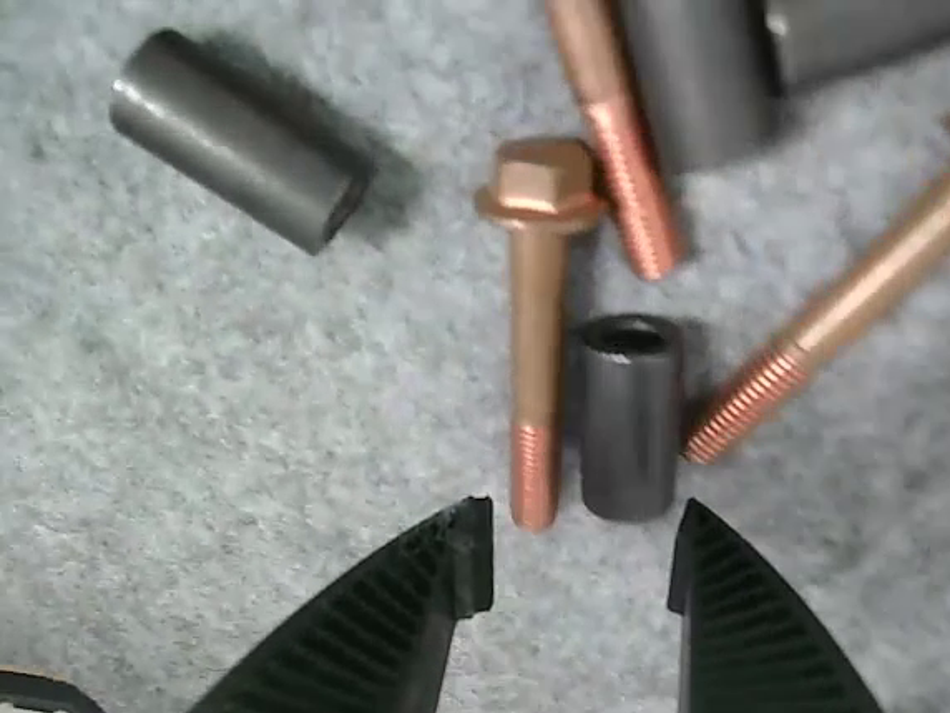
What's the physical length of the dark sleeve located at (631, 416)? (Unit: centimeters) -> It's 3.9 cm long.
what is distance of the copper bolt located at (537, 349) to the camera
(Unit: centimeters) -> Maybe 12.7 cm.
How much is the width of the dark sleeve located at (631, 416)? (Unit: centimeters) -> I'd estimate 1.8 cm.
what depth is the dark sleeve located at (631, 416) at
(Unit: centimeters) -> Approximately 12.7 cm.
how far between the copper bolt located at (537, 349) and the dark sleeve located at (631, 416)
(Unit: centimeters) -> That's roughly 2.0 cm.
